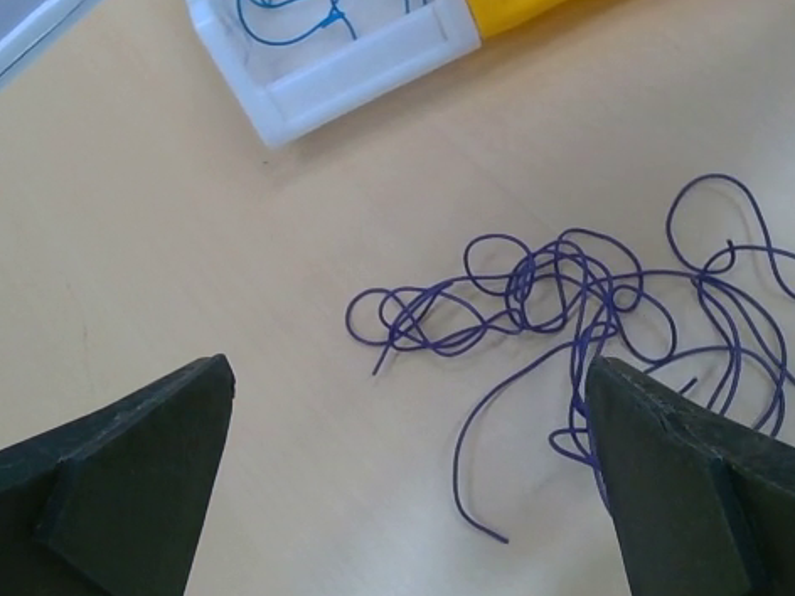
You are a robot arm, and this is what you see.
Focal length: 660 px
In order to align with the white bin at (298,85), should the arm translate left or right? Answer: left
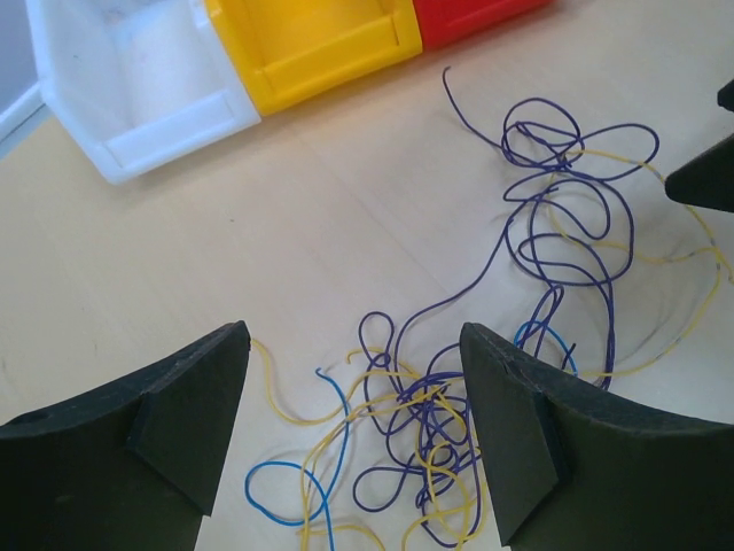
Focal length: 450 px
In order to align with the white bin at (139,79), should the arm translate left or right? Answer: left
